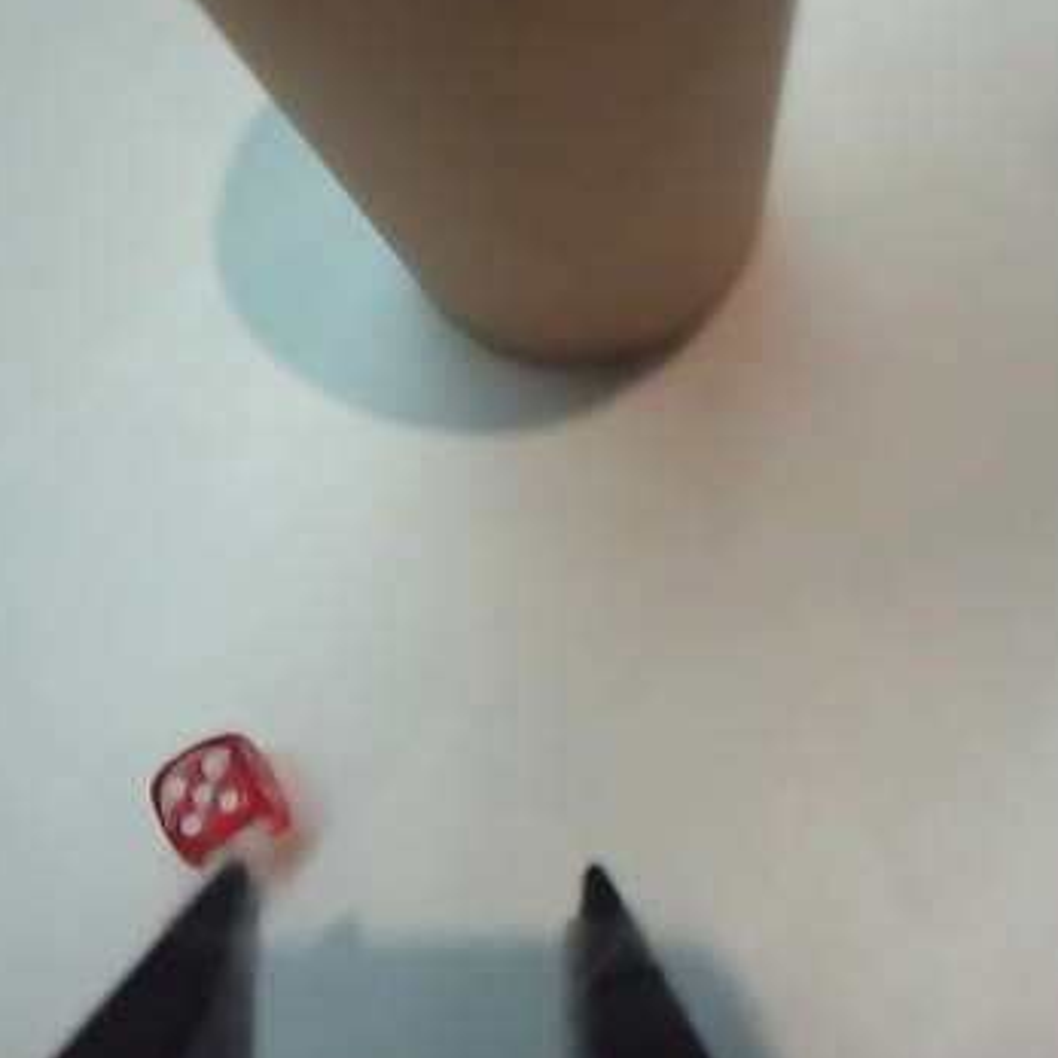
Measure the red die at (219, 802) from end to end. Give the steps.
Actual size ≈ 1.1 cm
Endpoints: (197, 746), (233, 837)
Apparent size = sqrt((233 - 197)^2 + (837 - 746)^2) = 98 px
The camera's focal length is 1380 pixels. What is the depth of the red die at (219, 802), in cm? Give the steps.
Depth = focal length * actual size / apparent size = 1380 * 1.1 / 98 = 15.5 cm
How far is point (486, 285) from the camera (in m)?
0.17
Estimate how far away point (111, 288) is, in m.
0.21
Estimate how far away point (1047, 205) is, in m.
0.19
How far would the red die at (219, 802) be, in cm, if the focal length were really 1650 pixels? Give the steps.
Depth = focal length * actual size / apparent size = 1650 * 1.1 / 98 = 18.5 cm
